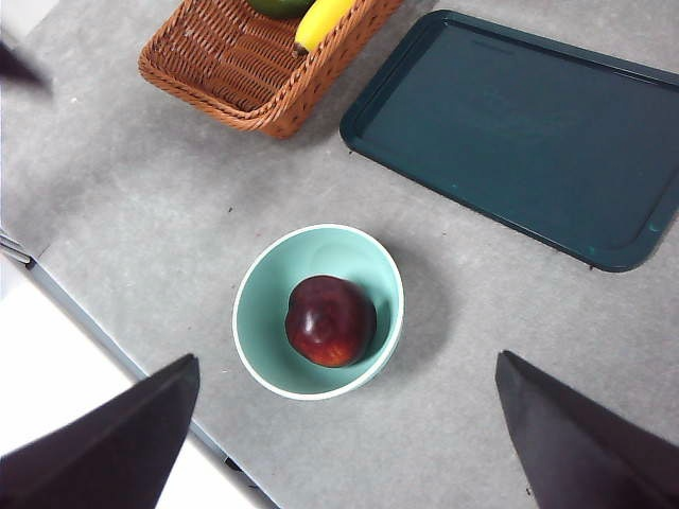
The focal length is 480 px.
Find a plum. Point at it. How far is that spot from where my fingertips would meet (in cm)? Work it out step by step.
Where the fingertips would meet: pixel (351, 367), depth ≈ 12.3 cm
Plum: pixel (329, 319), depth ≈ 30.7 cm
Forward = object depth − fingertip depth = 30.7 − 12.3 = 18.4 cm
Right of the fingertips ≈ -1.3 cm
Down from the fingertips ≈ 1.3 cm
Straight-line distance = √(forward² + right² + down²) = √(18.4² + (-1.3)² + 1.3²) = 18.5 cm
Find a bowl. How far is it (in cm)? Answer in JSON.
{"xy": [255, 286], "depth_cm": 35.8}
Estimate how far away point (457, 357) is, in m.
0.330
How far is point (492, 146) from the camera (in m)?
0.382
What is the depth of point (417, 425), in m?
0.320
